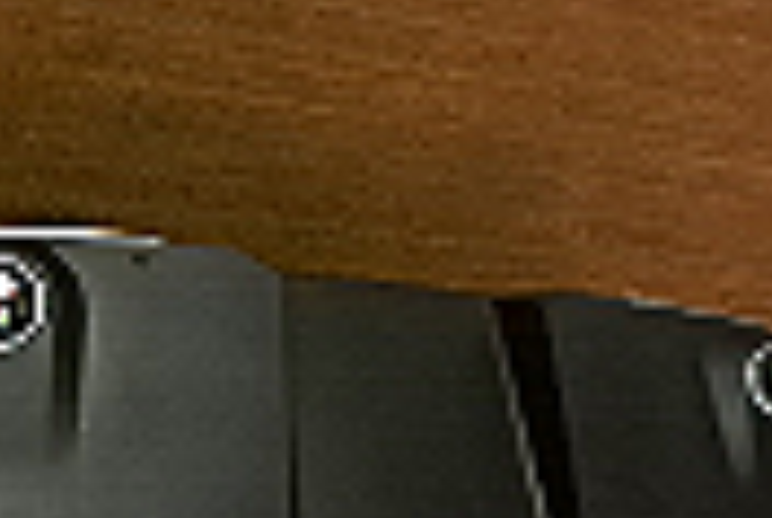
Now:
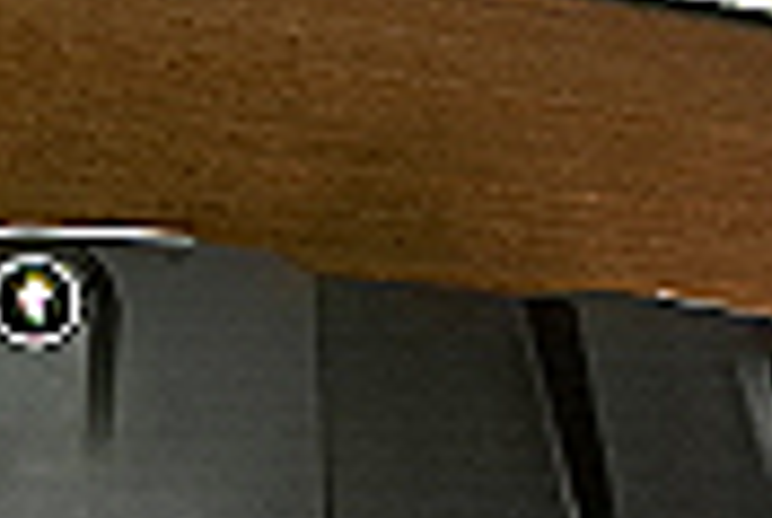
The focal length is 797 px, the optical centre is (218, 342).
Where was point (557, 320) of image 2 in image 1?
[523, 319]
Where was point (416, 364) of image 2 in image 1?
[385, 366]
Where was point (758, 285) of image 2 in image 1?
[730, 286]
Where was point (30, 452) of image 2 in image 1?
out of view
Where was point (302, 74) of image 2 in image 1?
[277, 76]
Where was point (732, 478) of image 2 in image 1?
[697, 479]
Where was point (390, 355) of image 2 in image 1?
[359, 358]
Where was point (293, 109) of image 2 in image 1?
[268, 111]
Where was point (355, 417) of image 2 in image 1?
[323, 420]
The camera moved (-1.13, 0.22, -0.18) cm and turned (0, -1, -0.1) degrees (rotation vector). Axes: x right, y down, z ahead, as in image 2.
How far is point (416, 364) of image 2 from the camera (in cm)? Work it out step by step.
In image 1: (385, 366)
Lens distortion: small
Corrected for the turn = (385, 366) rotated by (0, 1, 0.1) degrees = (400, 366)
Shift in x = 400 - 416 = -16 px
Pixels from centre = 400 - 218 = 182 px
Depth = (focal length * move right - pixels from centre * move ahead) / shift = (797 * (-1.13) - 182 * (-0.18)) / (-16) = (-900.61 - (-32.76)) / (-16) = -867.85 / (-16) = 54.2 cm
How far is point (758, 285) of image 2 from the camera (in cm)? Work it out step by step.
In image 1: (730, 286)
Lens distortion: small
Corrected for the turn = (730, 286) rotated by (0, 1, 0.1) degrees = (750, 286)
Shift in x = 750 - 758 = -8 px, too small to triangulate
Depth ~ 94.6 cm
